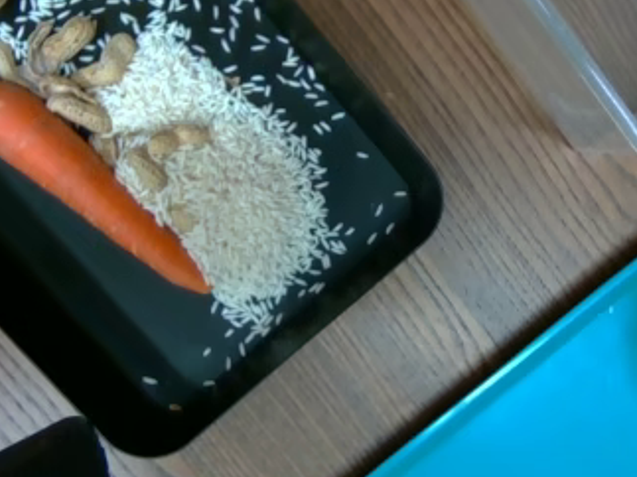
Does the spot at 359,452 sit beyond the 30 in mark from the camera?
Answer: No.
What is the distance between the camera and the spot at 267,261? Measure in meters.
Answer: I'd say 0.319 m.
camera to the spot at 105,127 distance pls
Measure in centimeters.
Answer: 31.1 cm from the camera.
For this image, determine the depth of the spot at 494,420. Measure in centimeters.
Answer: Maybe 32.4 cm.
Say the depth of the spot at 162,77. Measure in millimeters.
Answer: Maybe 315 mm.
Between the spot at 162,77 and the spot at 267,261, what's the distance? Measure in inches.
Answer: That's roughly 3.9 in.
